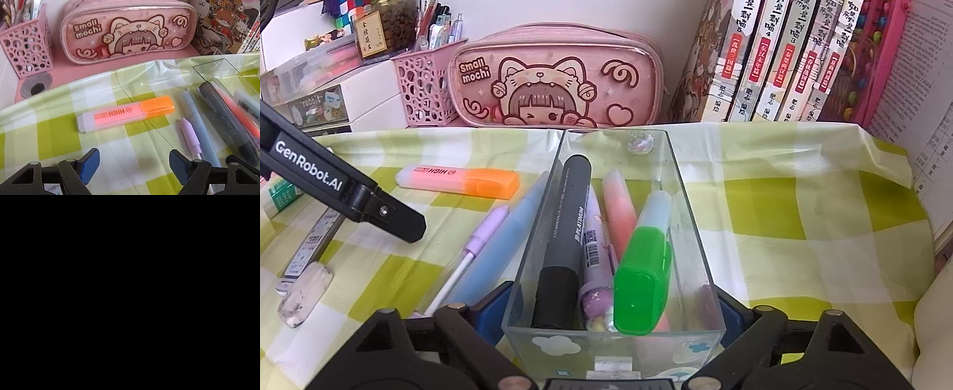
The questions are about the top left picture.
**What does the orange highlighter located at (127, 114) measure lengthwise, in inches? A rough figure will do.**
5

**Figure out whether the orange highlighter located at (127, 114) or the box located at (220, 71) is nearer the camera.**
orange highlighter

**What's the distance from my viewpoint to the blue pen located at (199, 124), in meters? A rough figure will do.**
0.19

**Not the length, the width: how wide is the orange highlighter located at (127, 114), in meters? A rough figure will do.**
0.02

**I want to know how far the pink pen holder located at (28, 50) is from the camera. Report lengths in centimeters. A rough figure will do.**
21

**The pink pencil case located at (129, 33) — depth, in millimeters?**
223

